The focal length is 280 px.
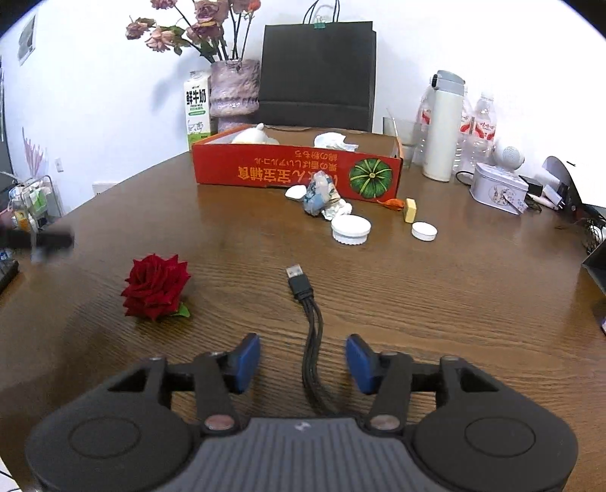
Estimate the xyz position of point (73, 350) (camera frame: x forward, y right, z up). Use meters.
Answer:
(0.161, -0.184, -0.062)

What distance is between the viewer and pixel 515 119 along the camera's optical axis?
46.5 centimetres

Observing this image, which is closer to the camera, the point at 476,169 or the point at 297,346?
the point at 297,346

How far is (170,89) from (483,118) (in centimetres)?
89.7

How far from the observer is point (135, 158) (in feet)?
2.897

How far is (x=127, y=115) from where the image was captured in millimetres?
783

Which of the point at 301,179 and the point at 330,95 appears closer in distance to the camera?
the point at 301,179

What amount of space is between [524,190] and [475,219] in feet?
0.519

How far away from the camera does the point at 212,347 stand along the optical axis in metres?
0.179

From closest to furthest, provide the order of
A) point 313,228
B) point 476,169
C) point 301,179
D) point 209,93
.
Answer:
point 313,228 → point 301,179 → point 476,169 → point 209,93

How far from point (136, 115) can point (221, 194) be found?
77.2cm

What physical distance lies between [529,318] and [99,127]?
1.422m

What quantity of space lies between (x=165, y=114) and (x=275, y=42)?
0.488m

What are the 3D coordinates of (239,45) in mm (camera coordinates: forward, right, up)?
(483, -151, 524)

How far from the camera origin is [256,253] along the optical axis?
0.885 feet

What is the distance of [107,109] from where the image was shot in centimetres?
78.3

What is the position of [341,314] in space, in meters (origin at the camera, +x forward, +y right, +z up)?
(0.208, 0.027, -0.031)

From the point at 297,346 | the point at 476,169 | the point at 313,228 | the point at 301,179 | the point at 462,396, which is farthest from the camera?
the point at 476,169

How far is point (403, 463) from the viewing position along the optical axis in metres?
0.043

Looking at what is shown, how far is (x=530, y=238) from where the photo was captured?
33.4cm

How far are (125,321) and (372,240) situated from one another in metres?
0.251

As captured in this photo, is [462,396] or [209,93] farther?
[209,93]

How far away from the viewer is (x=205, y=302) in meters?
0.213
